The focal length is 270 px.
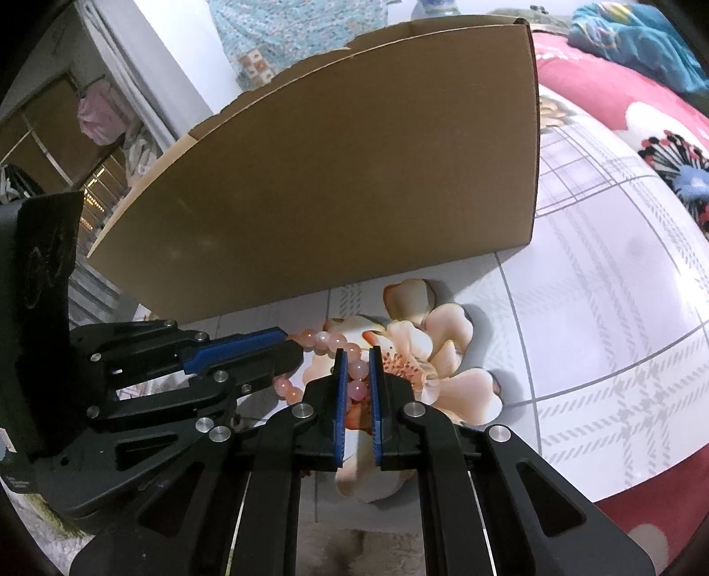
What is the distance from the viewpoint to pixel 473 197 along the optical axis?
10.2cm

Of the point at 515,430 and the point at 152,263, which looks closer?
the point at 515,430

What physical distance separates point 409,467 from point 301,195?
10.3cm

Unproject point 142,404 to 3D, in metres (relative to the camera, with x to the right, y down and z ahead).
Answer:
(-0.079, 0.040, 0.067)

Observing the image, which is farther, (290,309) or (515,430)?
(290,309)

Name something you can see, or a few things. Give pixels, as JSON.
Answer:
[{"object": "wardrobe", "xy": [53, 132]}, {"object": "flowered bedspread", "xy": [597, 310]}]

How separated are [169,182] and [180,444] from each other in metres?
0.10

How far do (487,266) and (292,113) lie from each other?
114 mm

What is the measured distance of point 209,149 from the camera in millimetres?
78

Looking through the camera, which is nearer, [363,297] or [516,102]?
[516,102]

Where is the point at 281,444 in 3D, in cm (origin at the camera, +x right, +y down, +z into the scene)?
(-2.2, 4.1, 6.2)

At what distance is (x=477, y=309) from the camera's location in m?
0.12

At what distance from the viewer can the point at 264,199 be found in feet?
0.33

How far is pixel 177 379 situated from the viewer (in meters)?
0.18

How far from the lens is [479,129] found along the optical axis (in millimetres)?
75

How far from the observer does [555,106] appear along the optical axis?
157 millimetres

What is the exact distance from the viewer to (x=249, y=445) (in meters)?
0.07

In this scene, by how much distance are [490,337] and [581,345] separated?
44 millimetres
